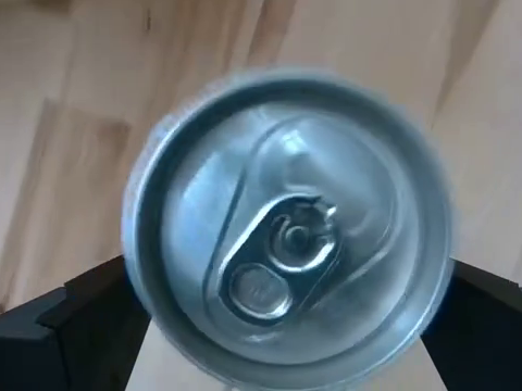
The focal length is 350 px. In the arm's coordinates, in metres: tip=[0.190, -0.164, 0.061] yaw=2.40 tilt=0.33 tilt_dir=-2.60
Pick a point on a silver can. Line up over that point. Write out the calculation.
Silver can: at (286, 234)
Going straight down, the gripper lands at: (284, 259)
Error right in the picture ~ -0.007 m
Error up in the picture ~ 0.013 m
Picture right, in the arm's axes = (cos(yaw), sin(yaw)) = (cos(2.40), sin(2.40)) = (-0.737, 0.675)
Picture up, in the arm's axes = (-sin(yaw), cos(yaw)) = (-0.675, -0.737)
Move = error right * picture right + error up * picture up = -0.007 * (-0.737, 0.675) + 0.013 * (-0.675, -0.737) = (-0.004, -0.014) m
Target = tip + move = (0.190, -0.164) + (-0.004, -0.014) = (0.186, -0.178) m
Length of the move = sqrt((-0.004)**2 + (-0.014)**2) = 0.015 m
Lined up to begin with (within 0.02 m)? 0.015 < 0.02, so yes
